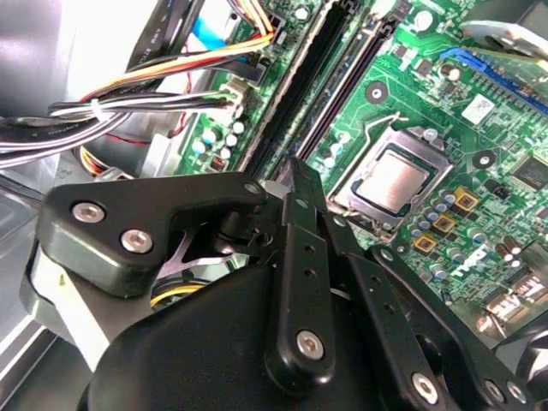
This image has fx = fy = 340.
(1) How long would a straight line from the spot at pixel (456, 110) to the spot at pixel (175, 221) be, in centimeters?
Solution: 16.4 centimeters
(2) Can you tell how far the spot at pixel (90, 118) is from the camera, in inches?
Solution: 5.9 inches
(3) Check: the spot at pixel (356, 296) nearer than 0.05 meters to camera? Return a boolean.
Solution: False
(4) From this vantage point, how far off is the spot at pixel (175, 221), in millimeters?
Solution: 92 millimeters
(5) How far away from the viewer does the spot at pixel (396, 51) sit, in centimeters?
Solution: 17.0 centimeters
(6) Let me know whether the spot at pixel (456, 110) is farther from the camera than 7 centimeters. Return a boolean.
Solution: True
